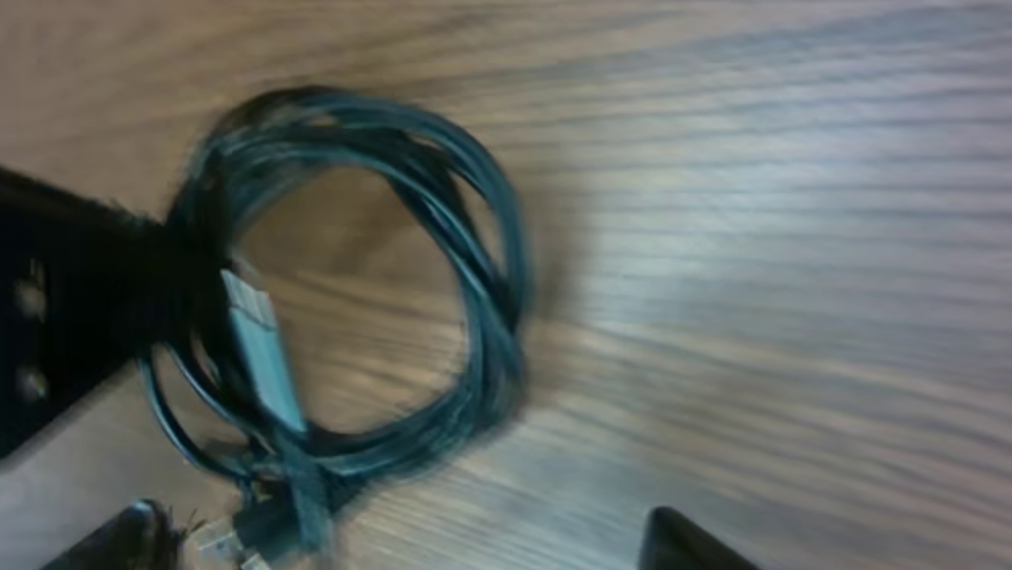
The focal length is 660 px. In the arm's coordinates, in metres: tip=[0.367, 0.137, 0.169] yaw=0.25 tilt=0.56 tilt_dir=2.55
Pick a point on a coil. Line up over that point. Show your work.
Coil: pixel (369, 300)
Where the gripper would land: (598, 377)
Error right in the picture ~ -0.101 m
Error up in the picture ~ 0.028 m
Picture right, in the arm's axes = (cos(yaw), sin(yaw)) = (cos(0.25), sin(0.25)) = (0.969, 0.247)
Picture up, in the arm's axes = (-sin(yaw), cos(yaw)) = (-0.247, 0.969)
Move = error right * picture right + error up * picture up = -0.101 * (0.969, 0.247) + 0.028 * (-0.247, 0.969) = (-0.105, 0.002) m
New position = tip + move = (0.367, 0.137) + (-0.105, 0.002) = (0.262, 0.139) m
Distance to move = sqrt((-0.105)**2 + 0.002**2) = 0.105 m
Already lined up (within 0.02 m)? 0.105 >= 0.02, so no
